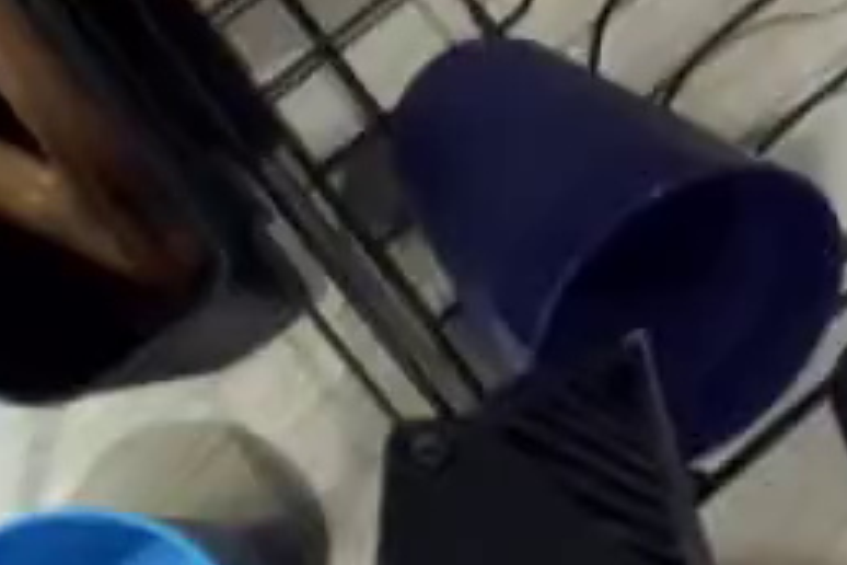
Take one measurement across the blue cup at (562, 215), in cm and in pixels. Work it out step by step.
True span ≈ 11.6 cm
Edge pixels: (390, 121), (808, 350)
Apparent span = √((808 - 390)² + (350 - 121)²) = 477 px
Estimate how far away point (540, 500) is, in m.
0.146
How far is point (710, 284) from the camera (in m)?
0.275
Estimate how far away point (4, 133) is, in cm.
25.4
